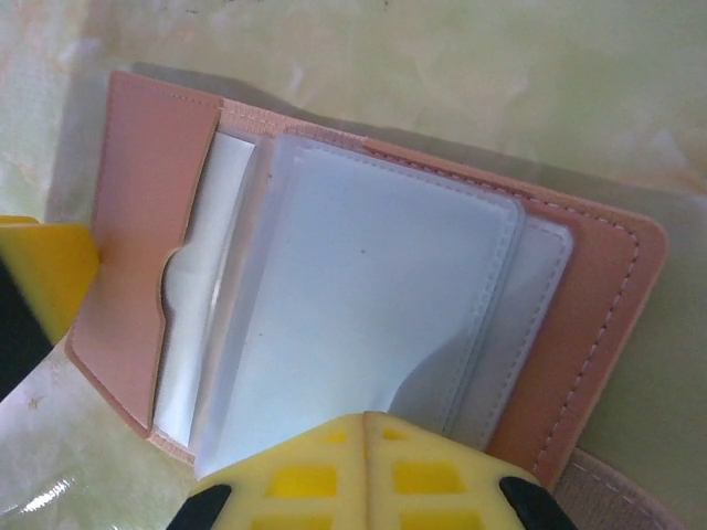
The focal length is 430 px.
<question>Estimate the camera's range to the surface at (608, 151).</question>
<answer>7.4 centimeters</answer>
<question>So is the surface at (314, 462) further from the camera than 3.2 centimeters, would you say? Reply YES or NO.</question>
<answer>YES</answer>
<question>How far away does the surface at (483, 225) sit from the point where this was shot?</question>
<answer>8.0 centimeters</answer>
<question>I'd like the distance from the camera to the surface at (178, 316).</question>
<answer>13.0 centimeters</answer>
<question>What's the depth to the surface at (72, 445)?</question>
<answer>17.7 centimeters</answer>
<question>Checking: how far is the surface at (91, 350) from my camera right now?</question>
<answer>15.6 centimeters</answer>
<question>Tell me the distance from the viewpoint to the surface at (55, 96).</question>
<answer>17.3 centimeters</answer>
